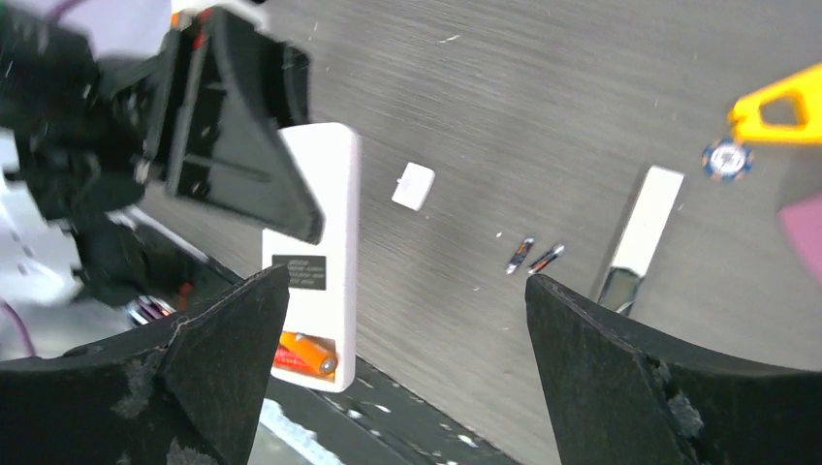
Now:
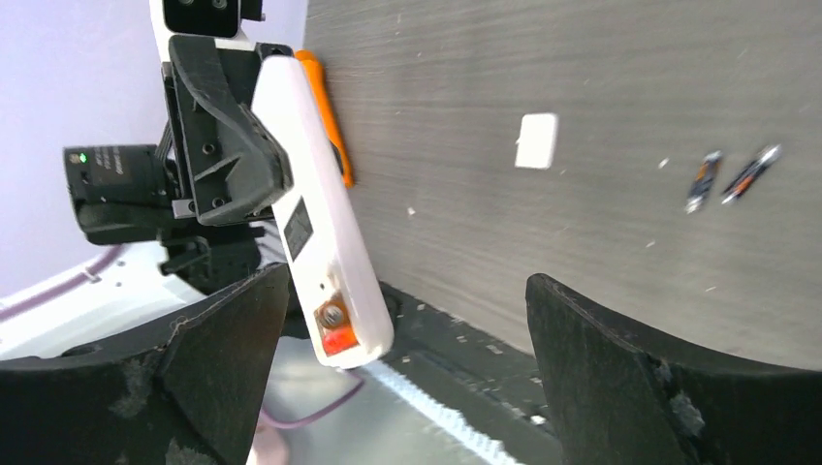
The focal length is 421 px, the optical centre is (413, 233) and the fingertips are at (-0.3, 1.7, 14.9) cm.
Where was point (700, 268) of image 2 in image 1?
[503, 314]
